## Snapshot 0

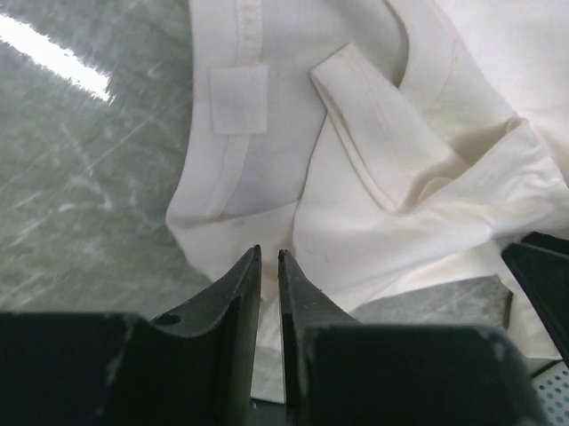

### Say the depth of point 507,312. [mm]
344 millimetres

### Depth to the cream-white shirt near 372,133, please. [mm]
184 millimetres

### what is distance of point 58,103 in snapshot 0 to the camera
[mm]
145 millimetres

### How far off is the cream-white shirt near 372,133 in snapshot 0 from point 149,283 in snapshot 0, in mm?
154 millimetres

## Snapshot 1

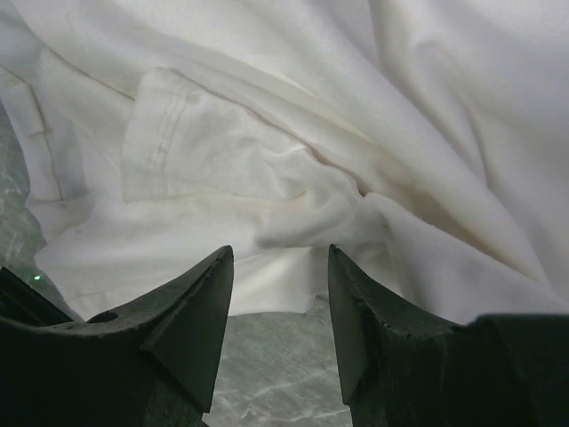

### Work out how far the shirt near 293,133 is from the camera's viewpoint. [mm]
135 millimetres

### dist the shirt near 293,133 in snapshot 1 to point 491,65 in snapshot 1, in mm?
71 millimetres

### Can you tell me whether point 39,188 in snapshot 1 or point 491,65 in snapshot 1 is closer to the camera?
point 491,65 in snapshot 1

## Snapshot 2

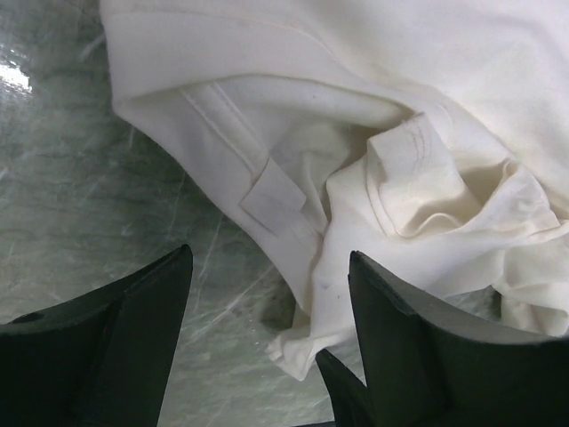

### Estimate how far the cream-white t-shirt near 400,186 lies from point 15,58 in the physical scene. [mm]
162 millimetres

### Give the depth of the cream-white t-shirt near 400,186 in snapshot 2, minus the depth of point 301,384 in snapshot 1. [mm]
-50 millimetres

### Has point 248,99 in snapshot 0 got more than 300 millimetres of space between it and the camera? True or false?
false

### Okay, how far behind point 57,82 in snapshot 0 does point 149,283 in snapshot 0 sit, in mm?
65 millimetres

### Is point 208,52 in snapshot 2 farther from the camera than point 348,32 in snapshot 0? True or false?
false

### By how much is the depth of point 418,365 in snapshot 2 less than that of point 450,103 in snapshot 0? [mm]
112 millimetres

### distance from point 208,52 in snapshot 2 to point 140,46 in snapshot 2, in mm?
21 millimetres

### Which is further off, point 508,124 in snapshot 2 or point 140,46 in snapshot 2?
point 508,124 in snapshot 2

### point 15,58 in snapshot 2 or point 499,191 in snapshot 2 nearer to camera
point 15,58 in snapshot 2

